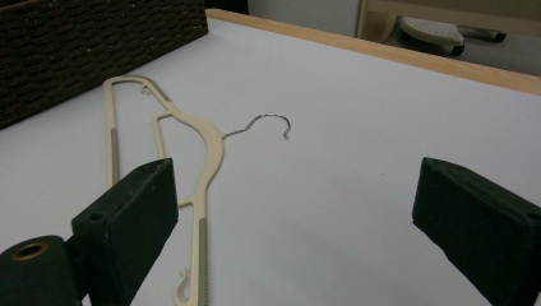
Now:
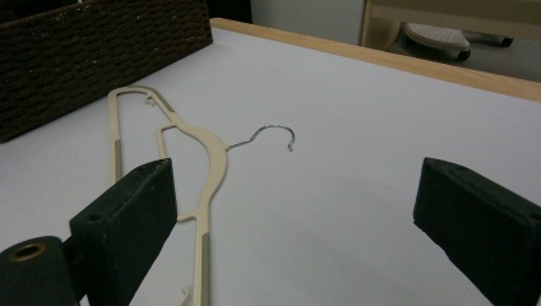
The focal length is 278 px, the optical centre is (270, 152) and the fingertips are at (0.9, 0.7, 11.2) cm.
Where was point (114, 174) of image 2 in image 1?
[110, 162]
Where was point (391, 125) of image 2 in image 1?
[386, 117]
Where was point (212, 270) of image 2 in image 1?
[209, 254]
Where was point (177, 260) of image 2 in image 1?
[175, 244]
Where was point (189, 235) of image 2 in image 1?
[186, 219]
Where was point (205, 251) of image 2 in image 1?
[202, 236]
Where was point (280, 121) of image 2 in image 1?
[275, 110]
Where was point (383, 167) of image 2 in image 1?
[379, 159]
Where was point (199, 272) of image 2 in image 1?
[197, 255]
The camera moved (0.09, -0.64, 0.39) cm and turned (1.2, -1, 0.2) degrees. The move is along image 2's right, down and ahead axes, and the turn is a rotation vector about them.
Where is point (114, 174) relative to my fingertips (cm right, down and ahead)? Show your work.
Match in image 1: (110, 162)
Lens distortion: small
Corrected for the turn = (110, 162) rotated by (-1.2, 1, -0.2) degrees = (116, 168)
Shift in y = 168 - 174 = -6 px, too small to triangulate
Estimated depth: about 29.7 cm
Right of the camera = (x - centre x) * depth / focal length = (114 - 270) * 29.7 / 278 = -16.7 cm
Down from the camera = (y - centre y) * depth / focal length = (174 - 152) * 29.7 / 278 = 2.4 cm
From the fingertips = (right, down, depth) - fingertips = (-16.7, 2.4, 29.7) - (0.9, 0.7, 11.2) = (-17.6, 1.7, 18.5) cm
Would closing now pinch that exact spot? no
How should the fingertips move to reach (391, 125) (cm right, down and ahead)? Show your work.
Match in image 1: (386, 117)
Lens distortion: small
Corrected for the turn = (386, 117) rotated by (-1.2, 1, -0.2) degrees = (391, 122)
Shift in y = 122 - 125 = -3 px, too small to triangulate
Estimated depth: about 32.3 cm
Right of the camera = (x - centre x) * depth / focal length = (391 - 270) * 32.3 / 278 = 14.1 cm
Down from the camera = (y - centre y) * depth / focal length = (125 - 152) * 32.3 / 278 = -3.1 cm
From the fingertips = (right, down, depth) - fingertips = (14.1, -3.1, 32.3) - (0.9, 0.7, 11.2) = (13.2, -3.8, 21.1) cm
Would closing now pinch that exact spot? no
